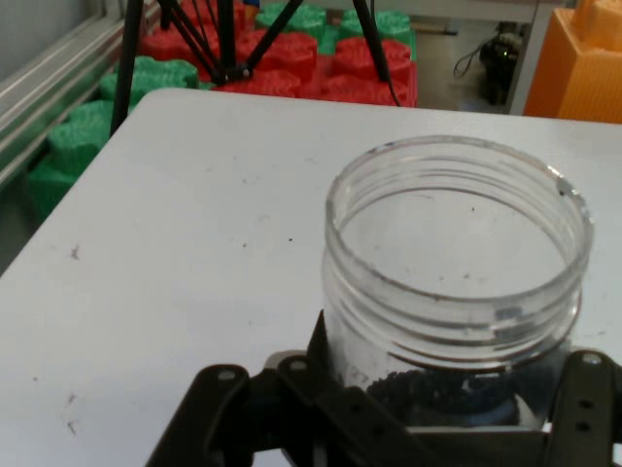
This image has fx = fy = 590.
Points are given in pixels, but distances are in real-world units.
Length of the straight line joining the spot at [590, 49] and the spot at [224, 99]? A rough figure will do. Answer in a sentence.

My estimate is 41 cm.

Length of the straight line joining the spot at [247, 96] and the spot at [256, 401]? A rough figure will do. Answer in a sentence.

My estimate is 57 cm.

Length of the straight line joining the spot at [286, 244] and the spot at [614, 219]? A rough figure will do. Answer in a sentence.

My estimate is 28 cm.

depth from camera for the spot at [286, 244]
A rough figure will do. Answer in a sentence.

The spot at [286, 244] sits about 46 cm away.

